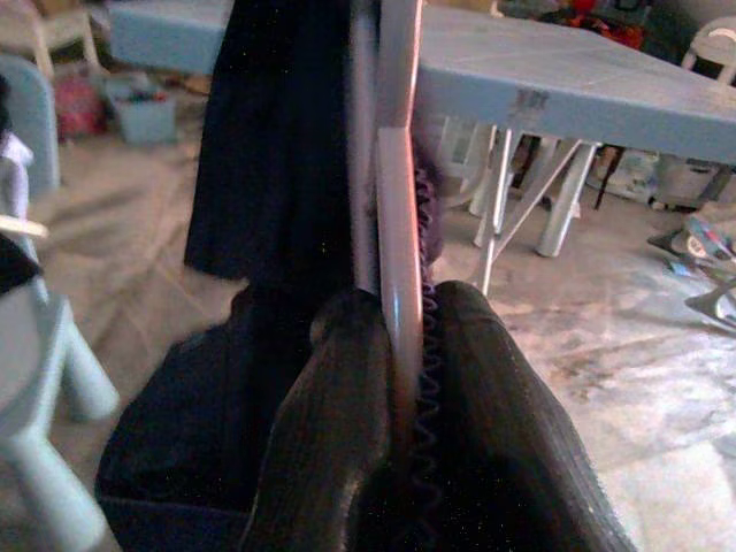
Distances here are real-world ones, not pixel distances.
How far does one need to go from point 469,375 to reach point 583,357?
127.9cm

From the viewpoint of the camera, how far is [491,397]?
2.44 inches

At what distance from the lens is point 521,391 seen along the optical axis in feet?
0.20

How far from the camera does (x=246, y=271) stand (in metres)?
0.20

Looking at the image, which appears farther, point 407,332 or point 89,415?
point 89,415

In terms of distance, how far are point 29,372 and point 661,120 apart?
2.607ft

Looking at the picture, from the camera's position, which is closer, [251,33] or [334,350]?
[334,350]

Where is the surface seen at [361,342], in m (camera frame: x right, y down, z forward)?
(-0.001, 0.011, 0.069)

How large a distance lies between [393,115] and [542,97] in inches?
16.59

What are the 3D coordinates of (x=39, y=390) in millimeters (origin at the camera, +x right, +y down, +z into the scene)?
(-420, 154, 600)

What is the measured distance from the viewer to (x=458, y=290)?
8.3cm

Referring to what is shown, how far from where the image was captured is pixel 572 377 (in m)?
1.14

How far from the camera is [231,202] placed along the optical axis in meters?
0.20

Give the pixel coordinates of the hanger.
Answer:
(397, 196)

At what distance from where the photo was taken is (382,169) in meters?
0.09

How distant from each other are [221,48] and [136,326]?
1.03 metres

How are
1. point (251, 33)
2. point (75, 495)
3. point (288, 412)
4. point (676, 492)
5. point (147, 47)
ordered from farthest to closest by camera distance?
point (676, 492) > point (75, 495) > point (147, 47) > point (251, 33) > point (288, 412)

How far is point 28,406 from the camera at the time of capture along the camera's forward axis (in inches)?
22.78
